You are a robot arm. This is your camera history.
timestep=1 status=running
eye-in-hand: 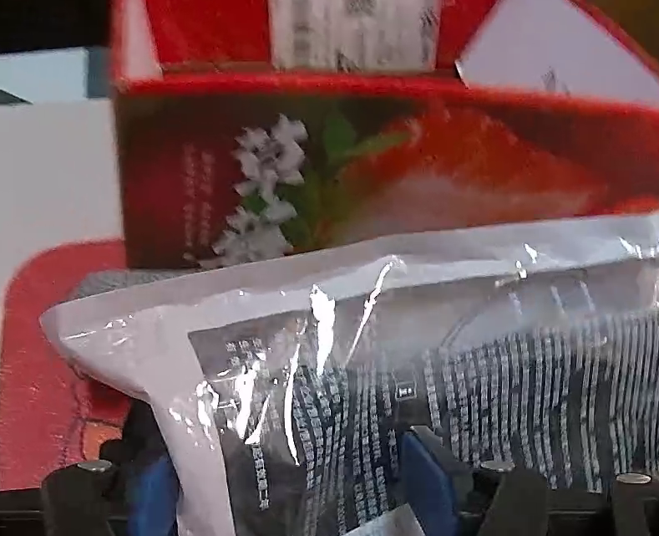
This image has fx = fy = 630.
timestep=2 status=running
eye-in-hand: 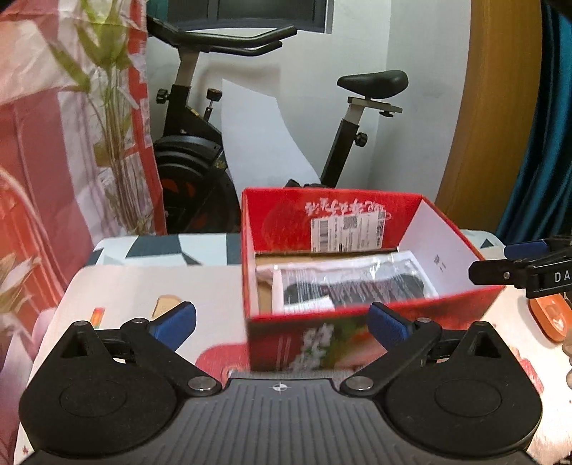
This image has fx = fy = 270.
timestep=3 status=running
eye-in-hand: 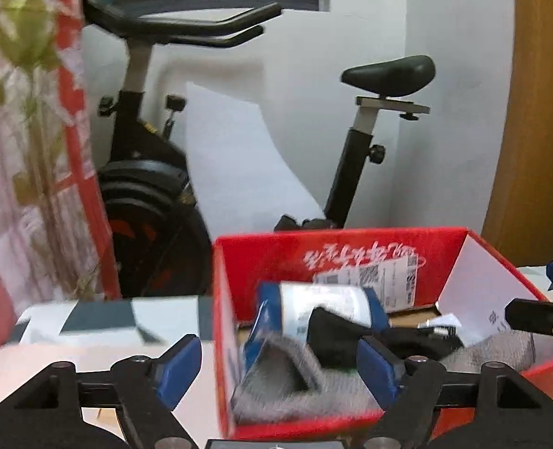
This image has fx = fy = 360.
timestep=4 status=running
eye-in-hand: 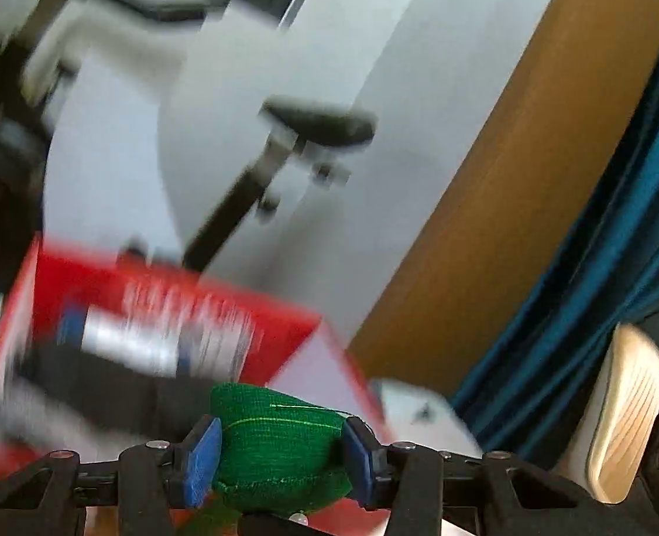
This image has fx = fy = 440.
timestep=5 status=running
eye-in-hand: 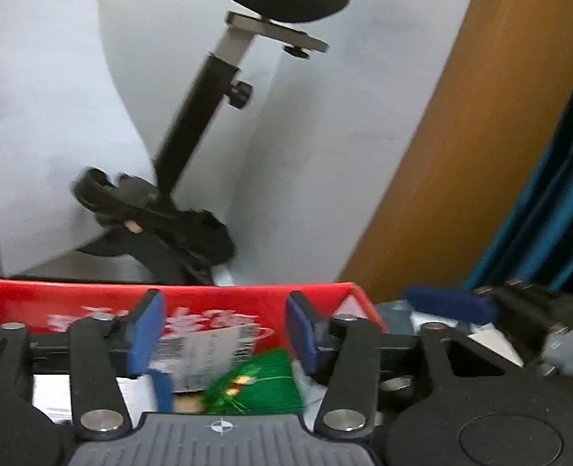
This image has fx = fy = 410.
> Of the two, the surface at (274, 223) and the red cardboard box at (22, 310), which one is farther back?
Probably the surface at (274, 223).
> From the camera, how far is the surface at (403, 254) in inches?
It's about 27.6 inches away.
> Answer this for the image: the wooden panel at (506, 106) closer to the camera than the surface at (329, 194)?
Yep.
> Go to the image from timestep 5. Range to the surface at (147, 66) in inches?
It's 34.5 inches away.
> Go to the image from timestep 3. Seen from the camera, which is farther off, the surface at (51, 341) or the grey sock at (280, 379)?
My answer is the surface at (51, 341).
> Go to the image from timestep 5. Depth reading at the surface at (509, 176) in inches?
About 27.7 inches from the camera.
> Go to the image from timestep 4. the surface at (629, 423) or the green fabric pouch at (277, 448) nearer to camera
The green fabric pouch at (277, 448), I think.
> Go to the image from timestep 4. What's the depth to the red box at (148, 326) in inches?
About 15.3 inches.
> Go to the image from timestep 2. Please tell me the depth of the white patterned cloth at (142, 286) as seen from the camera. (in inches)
It's roughly 14.8 inches from the lens.
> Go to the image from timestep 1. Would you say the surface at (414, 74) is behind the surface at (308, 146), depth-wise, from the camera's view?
Yep.
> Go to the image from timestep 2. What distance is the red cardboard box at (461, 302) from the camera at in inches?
It's roughly 9.0 inches from the lens.
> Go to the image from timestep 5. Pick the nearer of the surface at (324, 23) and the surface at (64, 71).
The surface at (64, 71), it seems.
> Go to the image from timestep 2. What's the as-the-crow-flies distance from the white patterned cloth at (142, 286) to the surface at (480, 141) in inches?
Approximately 34.7 inches.
